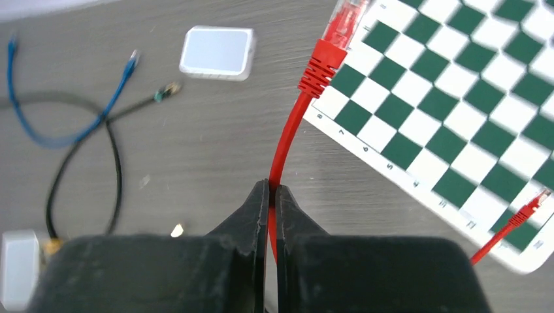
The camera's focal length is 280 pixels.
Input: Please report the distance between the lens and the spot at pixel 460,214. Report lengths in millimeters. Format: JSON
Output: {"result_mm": 330}
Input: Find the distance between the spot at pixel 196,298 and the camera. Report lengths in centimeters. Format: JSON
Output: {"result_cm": 3.0}
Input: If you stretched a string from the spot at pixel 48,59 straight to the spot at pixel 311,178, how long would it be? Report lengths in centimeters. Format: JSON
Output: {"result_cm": 52.6}
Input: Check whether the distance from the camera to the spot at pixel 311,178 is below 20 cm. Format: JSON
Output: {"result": false}
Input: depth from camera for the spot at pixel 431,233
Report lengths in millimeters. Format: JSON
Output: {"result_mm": 335}
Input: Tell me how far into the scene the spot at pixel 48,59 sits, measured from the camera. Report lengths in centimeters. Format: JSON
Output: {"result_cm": 51.1}
